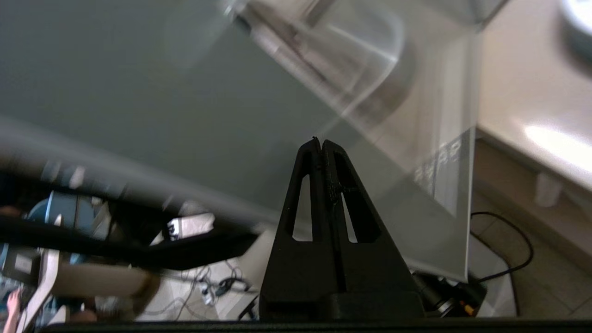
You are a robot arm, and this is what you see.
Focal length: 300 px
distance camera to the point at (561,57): 38.8 cm.
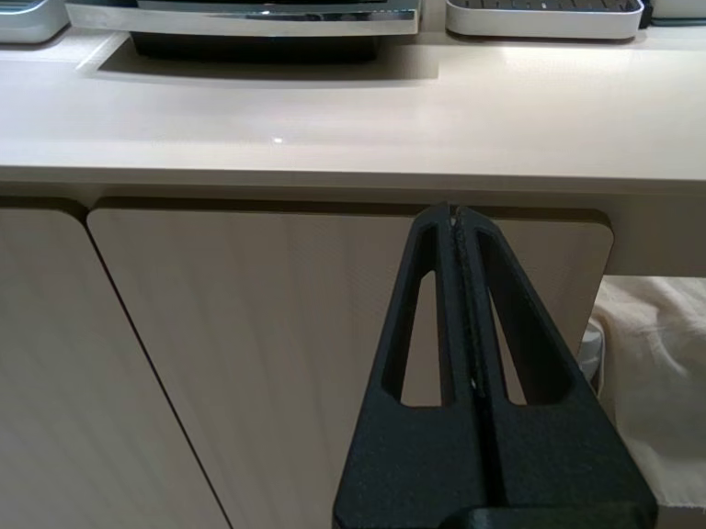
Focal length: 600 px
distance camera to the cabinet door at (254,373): 60.4 cm.
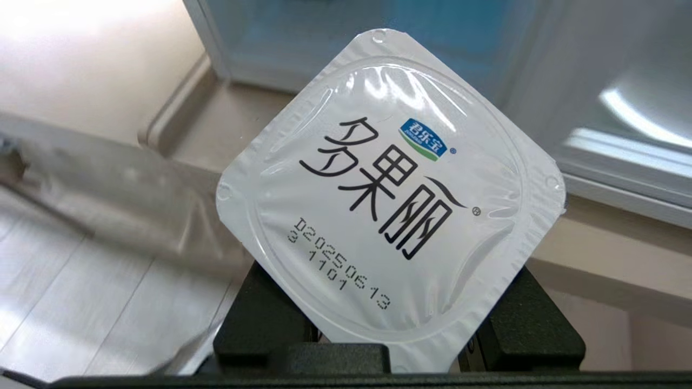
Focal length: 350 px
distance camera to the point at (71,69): 51.8 cm.
